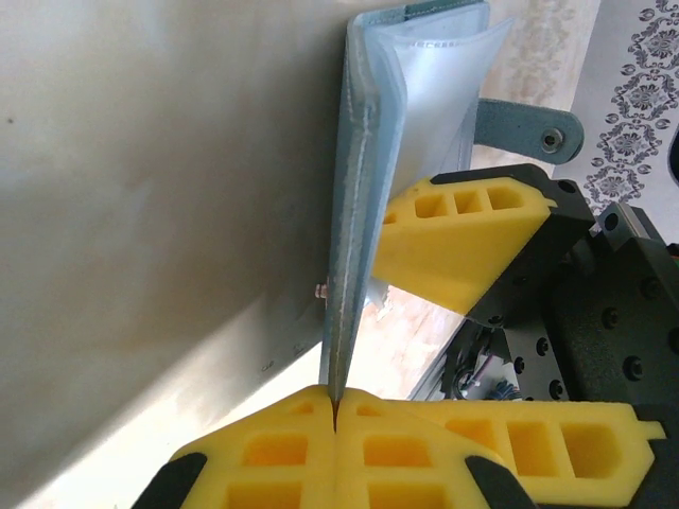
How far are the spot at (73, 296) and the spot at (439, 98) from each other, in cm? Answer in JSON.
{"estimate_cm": 12.4}
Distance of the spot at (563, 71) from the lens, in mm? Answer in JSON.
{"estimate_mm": 393}
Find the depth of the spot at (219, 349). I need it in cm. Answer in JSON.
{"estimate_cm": 10.9}
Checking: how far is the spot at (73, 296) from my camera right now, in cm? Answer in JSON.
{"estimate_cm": 7.3}
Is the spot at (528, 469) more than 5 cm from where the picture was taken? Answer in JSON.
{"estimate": true}
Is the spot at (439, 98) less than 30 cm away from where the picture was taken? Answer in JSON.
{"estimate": true}
